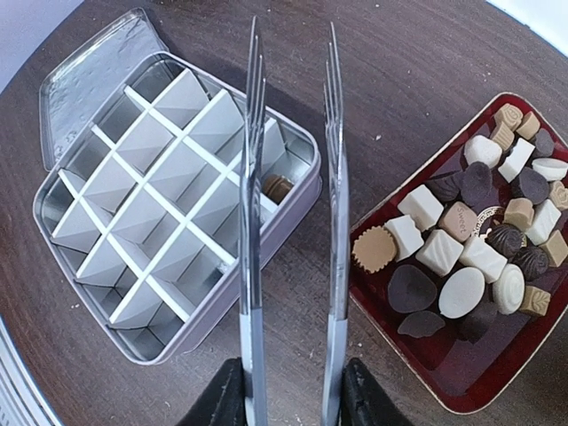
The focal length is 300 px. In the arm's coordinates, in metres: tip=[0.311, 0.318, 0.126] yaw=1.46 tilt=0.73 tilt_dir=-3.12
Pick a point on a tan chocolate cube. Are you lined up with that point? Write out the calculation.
Tan chocolate cube: at (519, 213)
Spot straight below the gripper: (311, 336)
Error right in the image ≈ 0.160 m
Error up in the image ≈ 0.074 m
Image right, in the arm's axes = (cos(yaw), sin(yaw)) = (cos(1.46), sin(1.46)) = (0.111, 0.994)
Image up, in the arm's axes = (-sin(yaw), cos(yaw)) = (-0.994, 0.111)
Move = error right × image right + error up × image up = 0.160 × (0.111, 0.994) + 0.074 × (-0.994, 0.111) = (-0.056, 0.167) m
Target = tip + move = (0.311, 0.318) + (-0.056, 0.167) = (0.255, 0.485) m
Length of the move = √((-0.056)² + 0.167²) = 0.176 m
Lined up (within 0.02 m)? 0.176 ≥ 0.02, so no
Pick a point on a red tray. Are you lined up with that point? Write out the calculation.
Red tray: at (466, 374)
Spot straight below the gripper: (311, 336)
Error right in the image ≈ 0.117 m
Error up in the image ≈ -0.041 m
Image right, in the arm's axes = (cos(yaw), sin(yaw)) = (cos(1.46), sin(1.46)) = (0.111, 0.994)
Image up, in the arm's axes = (-sin(yaw), cos(yaw)) = (-0.994, 0.111)
Move = error right × image right + error up × image up = 0.117 × (0.111, 0.994) + (-0.041) × (-0.994, 0.111) = (0.054, 0.112) m
Target = tip + move = (0.311, 0.318) + (0.054, 0.112) = (0.365, 0.430) m
Length of the move = √(0.054² + 0.112²) = 0.124 m
Lined up (within 0.02 m)? 0.124 ≥ 0.02, so no
